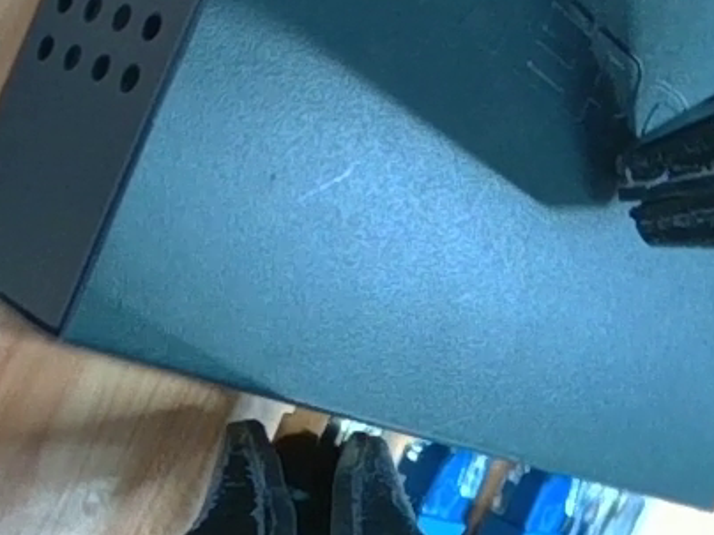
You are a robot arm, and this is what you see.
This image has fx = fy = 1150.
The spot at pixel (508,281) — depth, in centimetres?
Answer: 14.5 centimetres
